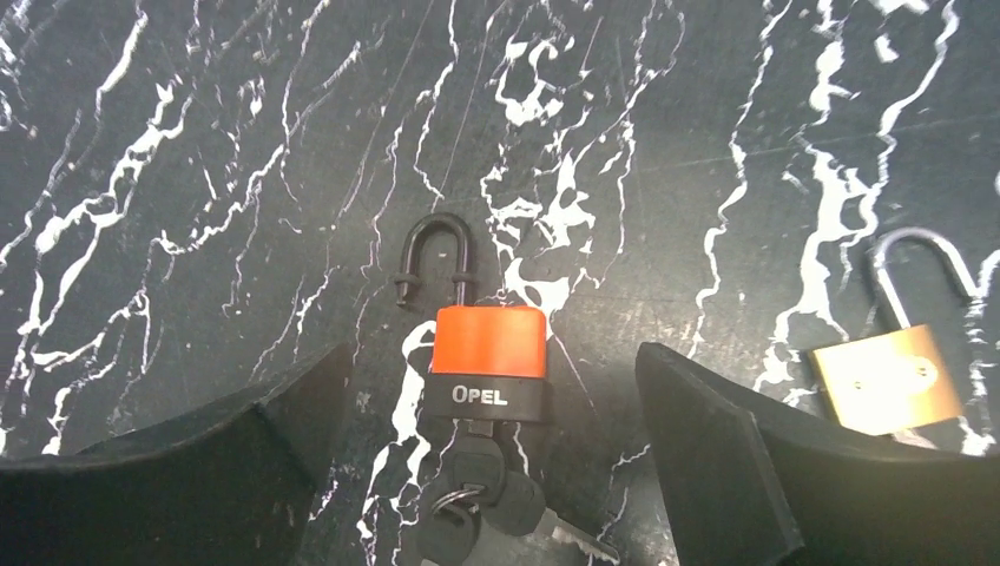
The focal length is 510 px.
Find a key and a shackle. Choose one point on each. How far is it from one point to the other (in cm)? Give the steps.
Key: at (473, 466), depth: about 18.9 cm
Shackle: at (918, 235), depth: about 17.9 cm
Offset in the image plane: about 17.9 cm
Depth offset = 18.9 - 17.9 = 1.0 cm
Total distance = sqrt(offset in the image plane^2 + depth offset^2) = sqrt(17.9^2 + 1.0^2) = 17.9 cm
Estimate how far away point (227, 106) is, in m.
0.255
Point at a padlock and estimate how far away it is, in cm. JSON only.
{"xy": [487, 386], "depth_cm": 18.3}
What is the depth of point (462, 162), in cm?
22.4
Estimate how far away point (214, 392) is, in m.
0.230
